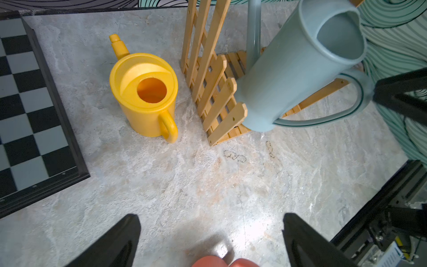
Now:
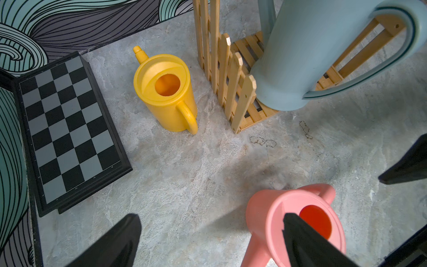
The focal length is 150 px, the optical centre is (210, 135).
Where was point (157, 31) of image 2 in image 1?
[135, 17]
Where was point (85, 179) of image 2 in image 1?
[19, 188]
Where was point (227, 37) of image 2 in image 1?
[224, 60]
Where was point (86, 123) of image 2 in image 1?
[26, 113]
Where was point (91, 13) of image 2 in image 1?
out of view
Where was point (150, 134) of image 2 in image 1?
[117, 136]
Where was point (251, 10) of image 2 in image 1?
[235, 28]
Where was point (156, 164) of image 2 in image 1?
[121, 172]
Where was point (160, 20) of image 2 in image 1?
[139, 6]
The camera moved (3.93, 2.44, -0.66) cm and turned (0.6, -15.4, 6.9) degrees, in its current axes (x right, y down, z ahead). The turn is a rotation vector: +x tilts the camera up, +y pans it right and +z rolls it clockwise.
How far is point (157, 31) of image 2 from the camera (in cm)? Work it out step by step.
In image 1: (135, 17)
Lens distortion: small, but non-square pixels can throw off triangulation
Depth ≈ 43.6 cm
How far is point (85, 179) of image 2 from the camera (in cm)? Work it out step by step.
In image 1: (19, 188)
Lens distortion: small
Corrected for the turn = (19, 188) rotated by (-0.6, 15.4, -6.9) degrees = (104, 193)
Disparity in x = 104 − 85 = 19 px
Pixels from centre = 104 − 210 = -106 px
Depth = (focal length × move right − pixels from centre × move ahead) ÷ disparity = (150 × 3.93 − (-106) × (-0.66)) ÷ 19 = (589.5 − 69.96) ÷ 19 = 519.54 ÷ 19 = 27.3 cm
